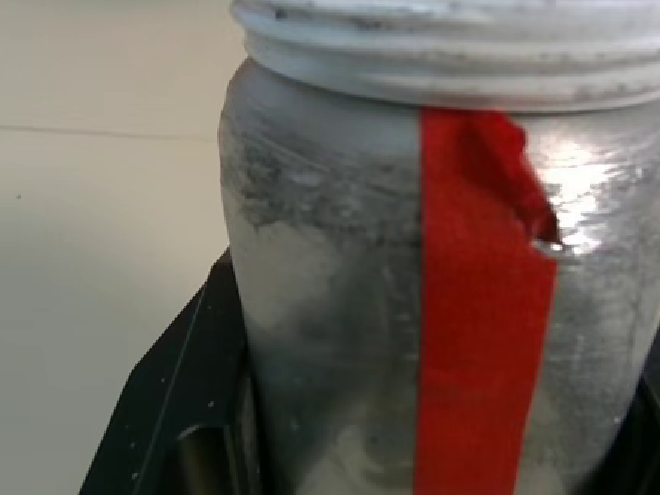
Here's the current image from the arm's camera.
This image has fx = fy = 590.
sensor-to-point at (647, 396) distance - 6.0 centimeters
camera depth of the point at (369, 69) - 5.0 centimeters
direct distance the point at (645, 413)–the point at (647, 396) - 0.2 centimeters
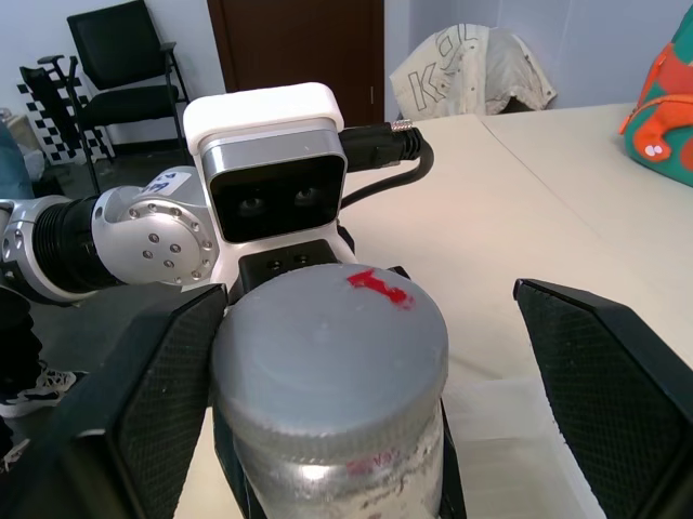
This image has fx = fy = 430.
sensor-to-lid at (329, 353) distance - 8.1 centimeters
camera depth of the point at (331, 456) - 7.2 centimeters
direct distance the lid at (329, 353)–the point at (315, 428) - 1.5 centimeters
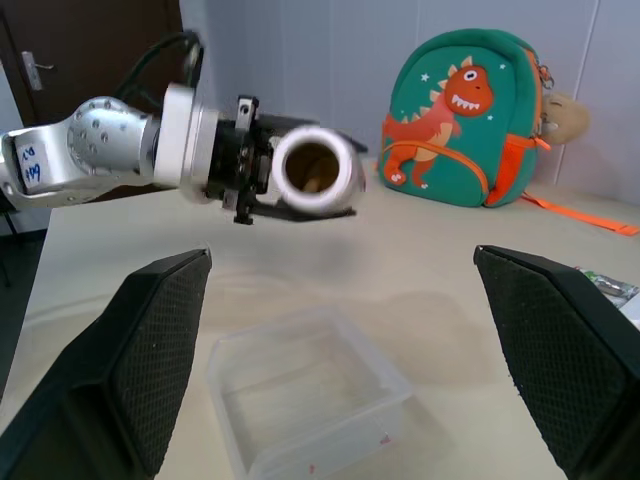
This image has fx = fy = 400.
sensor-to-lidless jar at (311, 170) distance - 23.8 centimeters
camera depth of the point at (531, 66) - 54.4 centimeters
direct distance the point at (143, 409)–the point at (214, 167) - 22.8 centimeters
